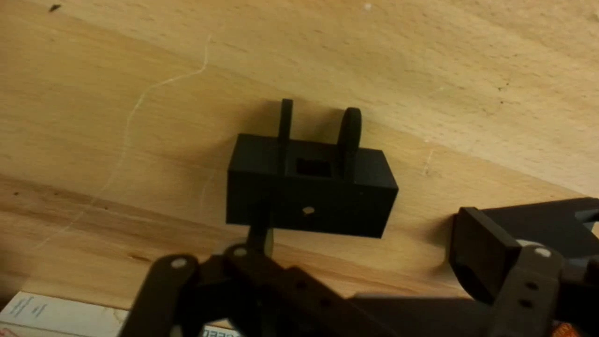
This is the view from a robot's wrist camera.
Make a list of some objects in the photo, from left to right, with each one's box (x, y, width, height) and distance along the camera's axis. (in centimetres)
1. white cardboard box: [0, 292, 240, 45]; 23.6 cm
2. black plastic bracket: [226, 99, 172, 139]; 15.2 cm

